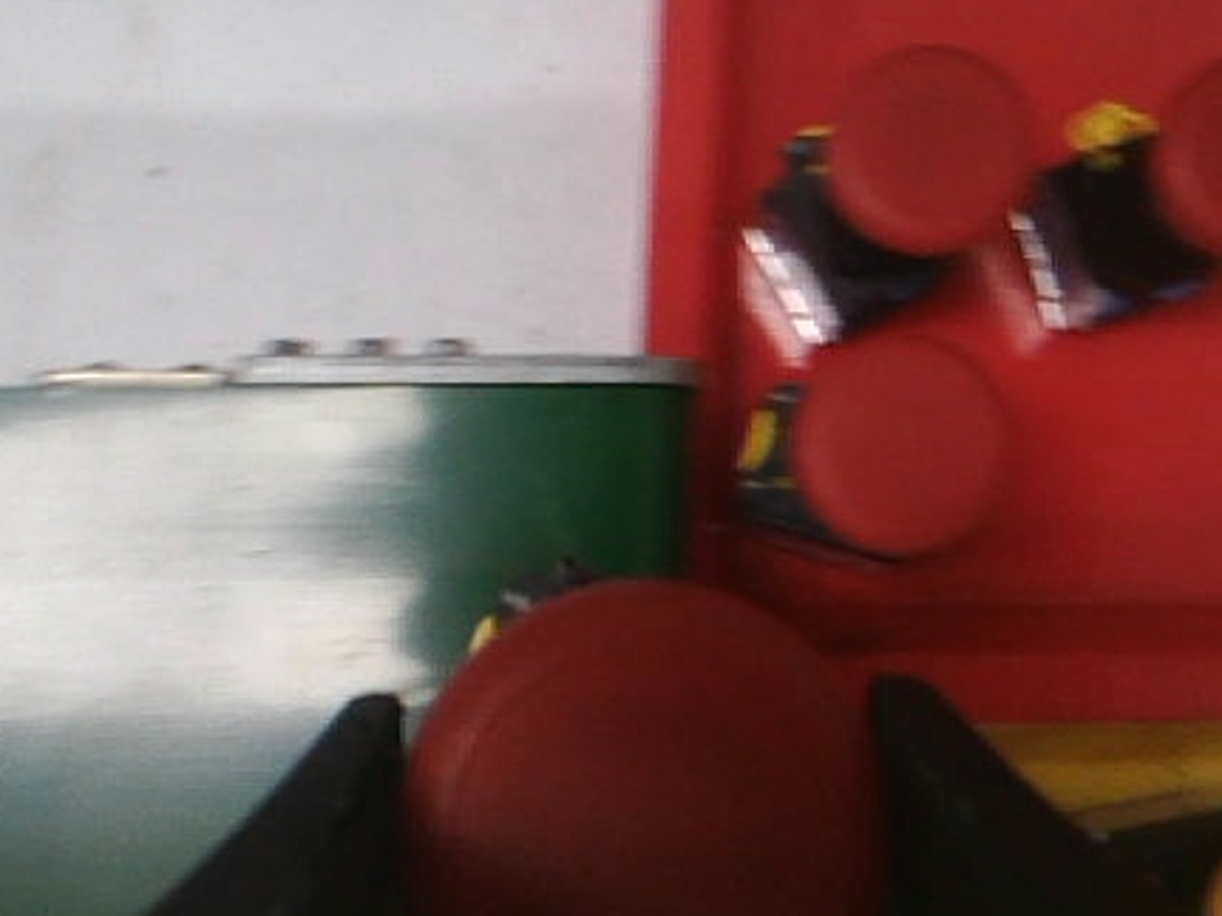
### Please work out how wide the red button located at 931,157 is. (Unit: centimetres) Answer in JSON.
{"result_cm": 3.6}

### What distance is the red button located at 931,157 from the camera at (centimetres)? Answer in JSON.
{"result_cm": 24.5}

